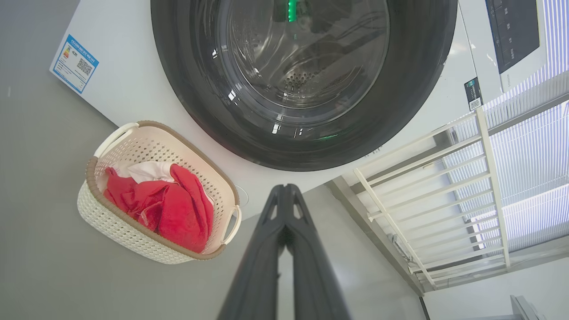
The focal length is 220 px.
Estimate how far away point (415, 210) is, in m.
2.04
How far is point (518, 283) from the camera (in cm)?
222.9
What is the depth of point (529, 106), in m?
1.38
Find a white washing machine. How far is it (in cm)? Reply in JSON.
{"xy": [295, 83], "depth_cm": 46.3}
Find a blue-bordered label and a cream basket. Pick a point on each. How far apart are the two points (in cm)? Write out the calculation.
Blue-bordered label: pixel (76, 63), depth ≈ 42.6 cm
Cream basket: pixel (143, 141), depth ≈ 49.2 cm
Difference across the image ≈ 19.1 cm
Depth difference = 49.2 - 42.6 = 6.6 cm
Distance = sqrt(difference across the image^2 + depth difference^2) = sqrt(19.1^2 + 6.6^2) = 20.2 cm
